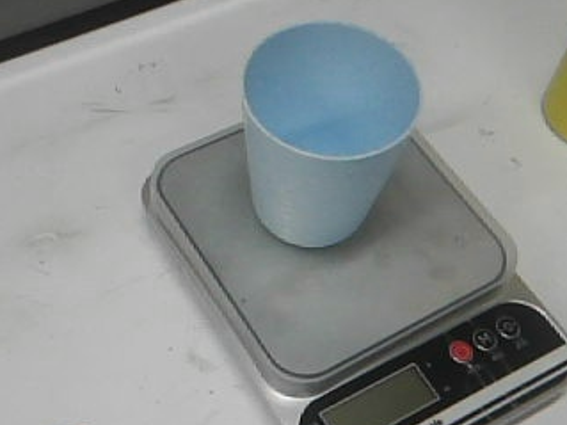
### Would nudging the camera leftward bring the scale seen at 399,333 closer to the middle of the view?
no

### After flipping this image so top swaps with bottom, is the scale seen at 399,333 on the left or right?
right

